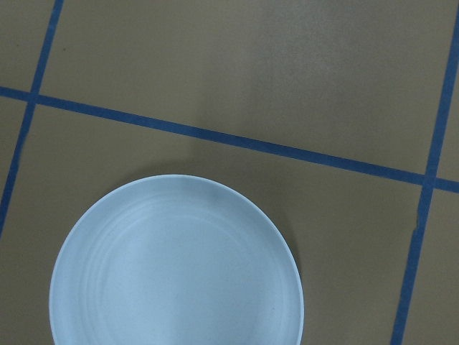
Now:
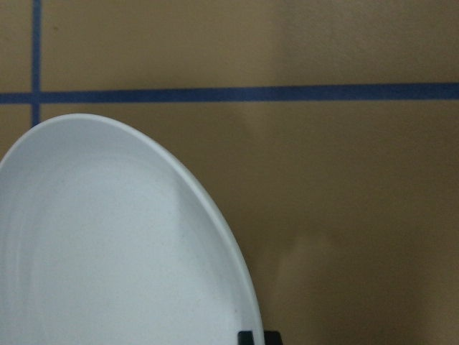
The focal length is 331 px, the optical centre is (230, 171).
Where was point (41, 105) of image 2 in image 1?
[36, 105]
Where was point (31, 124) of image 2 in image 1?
[23, 118]
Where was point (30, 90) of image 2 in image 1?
[29, 91]
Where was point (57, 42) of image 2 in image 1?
[63, 60]
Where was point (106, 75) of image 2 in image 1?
[98, 95]
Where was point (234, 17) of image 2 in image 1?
[203, 80]
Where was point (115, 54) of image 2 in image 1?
[109, 82]
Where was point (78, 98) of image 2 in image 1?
[70, 107]
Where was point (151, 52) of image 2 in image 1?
[138, 88]
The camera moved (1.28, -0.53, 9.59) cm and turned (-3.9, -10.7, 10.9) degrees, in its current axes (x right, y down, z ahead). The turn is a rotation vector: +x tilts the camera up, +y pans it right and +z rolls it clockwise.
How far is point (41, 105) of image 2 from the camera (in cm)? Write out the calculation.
Match in image 1: (36, 105)
Lens distortion: small
Corrected for the turn = (36, 105) rotated by (3.9, 10.7, -10.9) degrees = (100, 118)
Disparity in x = 100 - 41 = 59 px
Pixels from centre = 100 - 230 = -130 px
Depth = (focal length × move right - pixels from centre × move ahead) / disparity = (331 × 1.28 - (-130) × 9.59) / 59 = (423.68 - (-1246.7)) / 59 = 1670.38 / 59 = 28.3 cm
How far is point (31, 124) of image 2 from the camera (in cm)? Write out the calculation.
Match in image 1: (23, 118)
Lens distortion: small
Corrected for the turn = (23, 118) rotated by (3.9, 10.7, -10.9) degrees = (92, 132)
Disparity in x = 92 - 31 = 61 px
Pixels from centre = 92 - 230 = -138 px
Depth = (focal length × move right - pixels from centre × move ahead) / disparity = (331 × 1.28 - (-138) × 9.59) / 61 = (423.68 - (-1323.42)) / 61 = 1747.1 / 61 = 28.6 cm
